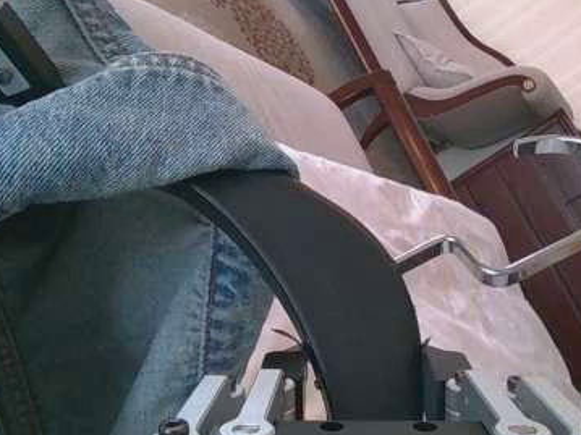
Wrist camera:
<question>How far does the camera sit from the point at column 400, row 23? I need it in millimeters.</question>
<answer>3434 millimeters</answer>
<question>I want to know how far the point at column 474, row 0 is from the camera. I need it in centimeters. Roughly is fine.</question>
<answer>364 centimeters</answer>
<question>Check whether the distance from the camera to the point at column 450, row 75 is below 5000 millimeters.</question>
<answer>Yes</answer>
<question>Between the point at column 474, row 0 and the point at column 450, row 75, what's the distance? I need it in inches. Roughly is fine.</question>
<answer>37 inches</answer>
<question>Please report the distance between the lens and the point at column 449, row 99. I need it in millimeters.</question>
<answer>2897 millimeters</answer>
